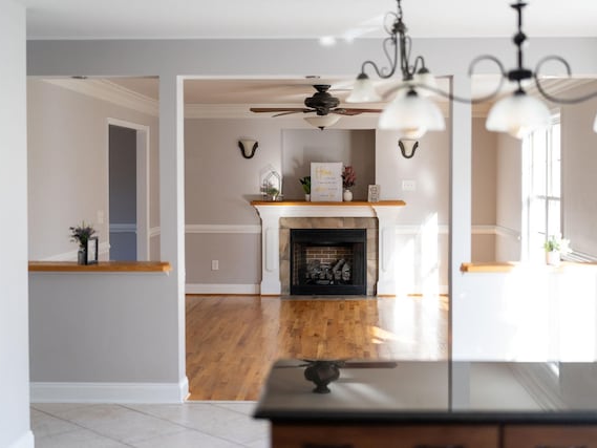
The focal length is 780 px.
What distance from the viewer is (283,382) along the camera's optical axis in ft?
8.43

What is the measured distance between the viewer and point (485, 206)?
31.9ft

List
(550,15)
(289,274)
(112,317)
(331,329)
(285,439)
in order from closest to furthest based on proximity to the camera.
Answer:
(285,439)
(550,15)
(112,317)
(331,329)
(289,274)

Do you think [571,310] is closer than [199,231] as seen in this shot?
Yes

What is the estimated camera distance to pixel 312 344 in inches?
271

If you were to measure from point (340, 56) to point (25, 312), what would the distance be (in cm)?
244

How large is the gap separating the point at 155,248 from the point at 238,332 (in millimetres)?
1947

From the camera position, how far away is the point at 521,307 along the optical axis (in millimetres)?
4953

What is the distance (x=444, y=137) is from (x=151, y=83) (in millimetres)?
3972

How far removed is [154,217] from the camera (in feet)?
28.9

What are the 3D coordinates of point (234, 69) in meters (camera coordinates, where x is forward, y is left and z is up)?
(4.96, 0.41, 0.99)

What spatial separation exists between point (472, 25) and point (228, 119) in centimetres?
539

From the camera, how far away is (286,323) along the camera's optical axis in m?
7.84

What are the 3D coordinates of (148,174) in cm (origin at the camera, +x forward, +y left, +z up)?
(844, 163, 54)

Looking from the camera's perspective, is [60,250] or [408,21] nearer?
[408,21]

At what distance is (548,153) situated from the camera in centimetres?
721

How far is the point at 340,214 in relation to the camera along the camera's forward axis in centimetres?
945

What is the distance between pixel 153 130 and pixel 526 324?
527 cm

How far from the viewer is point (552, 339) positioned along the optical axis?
496 centimetres

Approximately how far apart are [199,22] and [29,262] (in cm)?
198

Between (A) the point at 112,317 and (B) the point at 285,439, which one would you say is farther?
(A) the point at 112,317

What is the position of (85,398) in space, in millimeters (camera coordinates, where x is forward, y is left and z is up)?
(5102, 1394, -1140)

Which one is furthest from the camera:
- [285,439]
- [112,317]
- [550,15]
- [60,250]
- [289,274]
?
[289,274]
